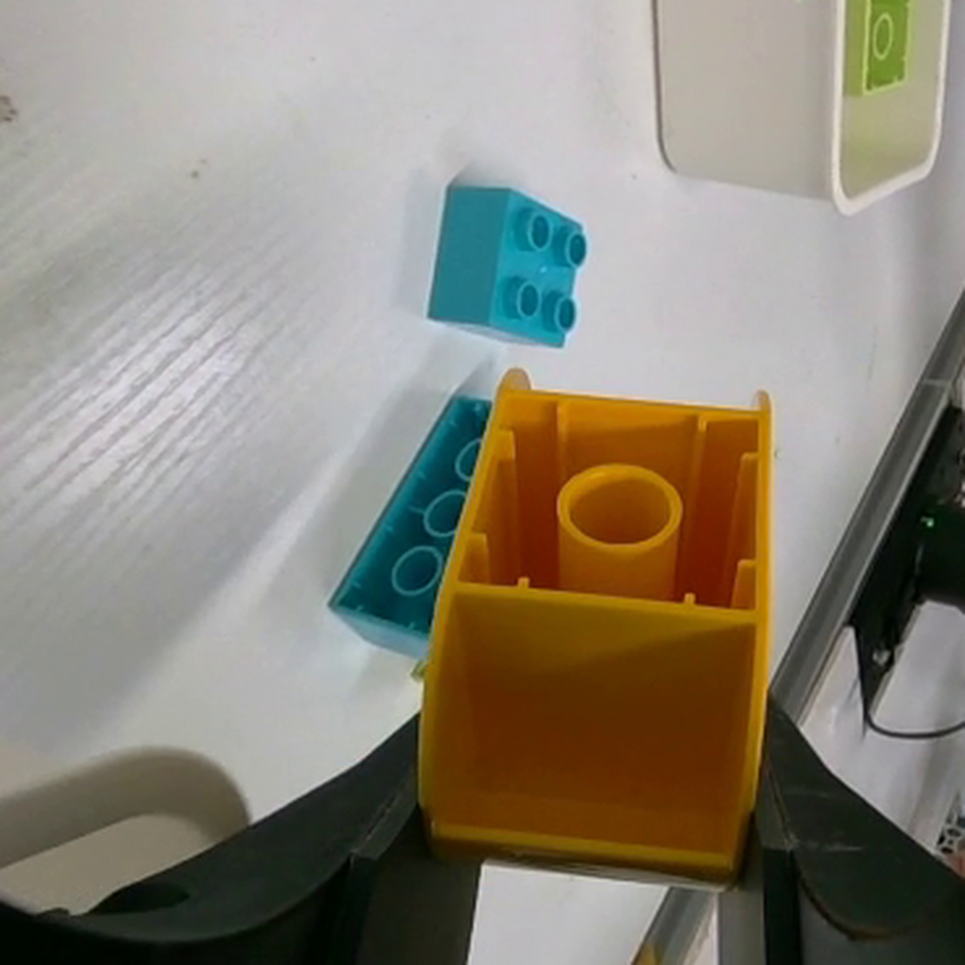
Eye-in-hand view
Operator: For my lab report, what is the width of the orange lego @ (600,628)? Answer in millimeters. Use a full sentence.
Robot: The orange lego @ (600,628) has a width of 33 millimeters.
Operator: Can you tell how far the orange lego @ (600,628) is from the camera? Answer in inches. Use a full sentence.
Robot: Relative to the camera, the orange lego @ (600,628) sits at a depth of 4.0 inches.
